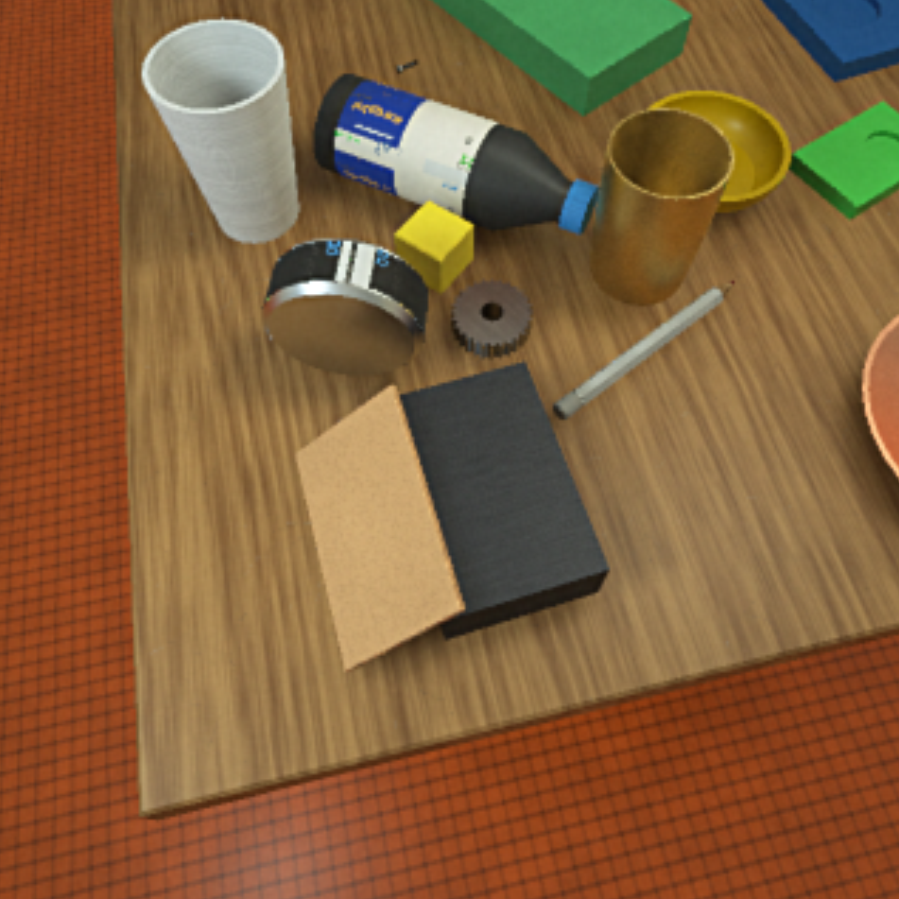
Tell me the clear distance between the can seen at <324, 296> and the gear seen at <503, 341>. 0.8 in
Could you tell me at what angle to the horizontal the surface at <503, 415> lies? 0 deg
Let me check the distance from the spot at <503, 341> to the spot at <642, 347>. 3.1 in
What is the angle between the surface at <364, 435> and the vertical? 51 deg
